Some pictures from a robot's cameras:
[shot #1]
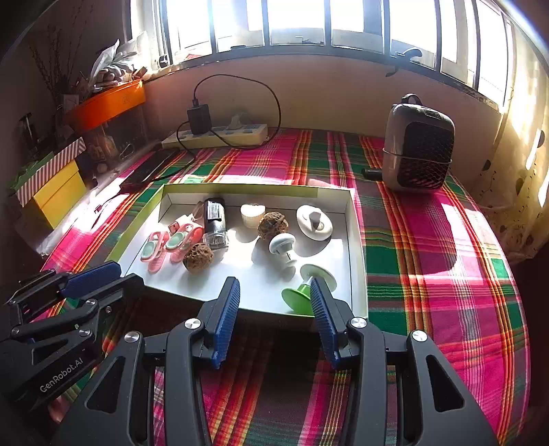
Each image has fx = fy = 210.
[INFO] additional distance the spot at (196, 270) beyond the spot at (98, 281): 6.3 cm
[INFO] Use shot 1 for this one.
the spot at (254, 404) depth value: 11.2 cm
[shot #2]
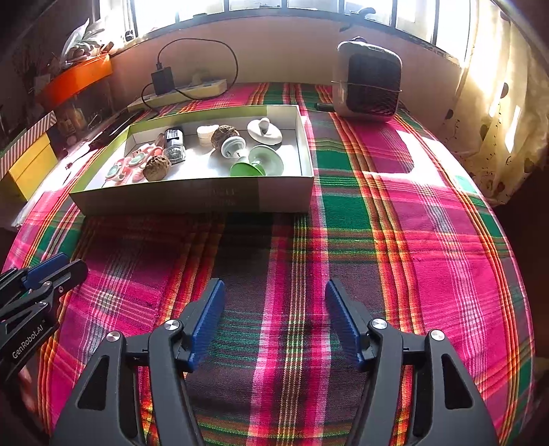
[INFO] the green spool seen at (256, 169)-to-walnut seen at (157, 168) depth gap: 3.0 cm
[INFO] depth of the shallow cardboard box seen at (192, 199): 14.9 cm
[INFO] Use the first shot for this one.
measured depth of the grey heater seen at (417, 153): 22.0 cm
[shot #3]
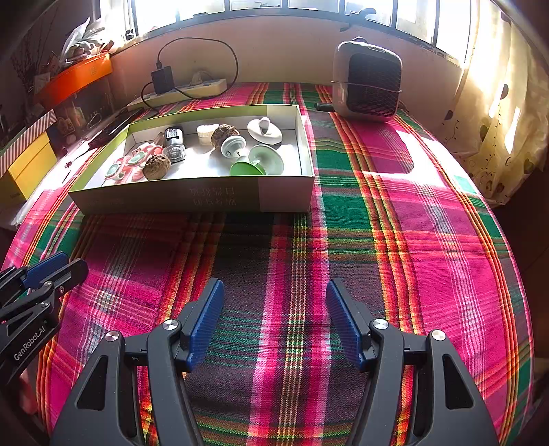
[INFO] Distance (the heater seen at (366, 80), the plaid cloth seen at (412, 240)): 24.1 cm
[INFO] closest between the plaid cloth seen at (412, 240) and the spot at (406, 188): the plaid cloth seen at (412, 240)
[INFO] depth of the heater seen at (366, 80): 22.8 cm
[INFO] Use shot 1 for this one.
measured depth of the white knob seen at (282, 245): 19.3 cm
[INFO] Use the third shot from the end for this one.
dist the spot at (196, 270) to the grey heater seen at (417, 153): 30.1 cm
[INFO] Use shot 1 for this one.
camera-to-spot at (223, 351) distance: 7.6 cm
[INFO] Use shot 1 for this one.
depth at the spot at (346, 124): 44.7 cm
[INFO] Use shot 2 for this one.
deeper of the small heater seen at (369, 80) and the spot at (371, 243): the small heater seen at (369, 80)
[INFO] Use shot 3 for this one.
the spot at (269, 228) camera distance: 15.3 cm
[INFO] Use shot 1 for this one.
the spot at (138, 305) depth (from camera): 16.8 cm
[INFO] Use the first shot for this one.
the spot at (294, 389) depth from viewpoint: 12.0 cm
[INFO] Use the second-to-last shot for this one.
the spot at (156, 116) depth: 33.5 cm
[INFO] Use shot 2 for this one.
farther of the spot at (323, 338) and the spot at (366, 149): the spot at (366, 149)
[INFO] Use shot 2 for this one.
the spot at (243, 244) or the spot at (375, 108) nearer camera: the spot at (243, 244)
